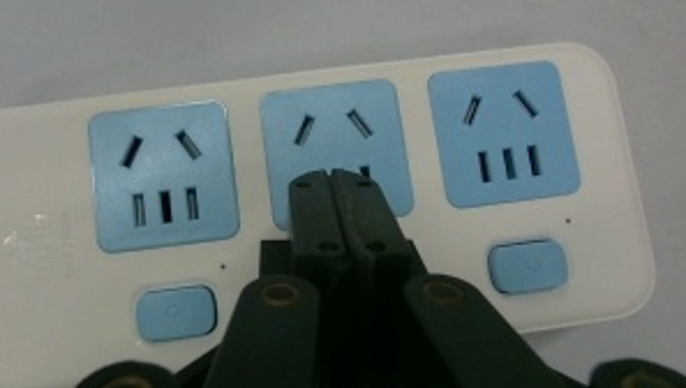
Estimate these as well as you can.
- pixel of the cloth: Not visible
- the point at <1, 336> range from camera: 11.2cm
